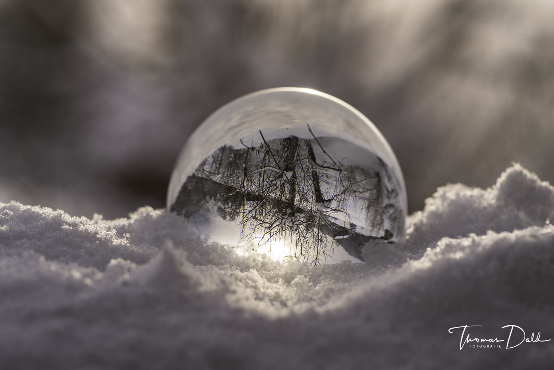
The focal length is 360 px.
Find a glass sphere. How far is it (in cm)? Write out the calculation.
Position in the image: (290, 177)
Endpoints: (177, 162), (405, 192)
Apparent span = sqrt((405 - 177)^2 + (192 - 162)^2) = 230 px
True span: about 7.7 cm
Depth = focal length * true span / apparent span = 360 * 7.7 / 230 = 12.1 cm
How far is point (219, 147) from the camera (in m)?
0.125
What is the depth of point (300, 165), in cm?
11.5
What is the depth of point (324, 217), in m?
0.113
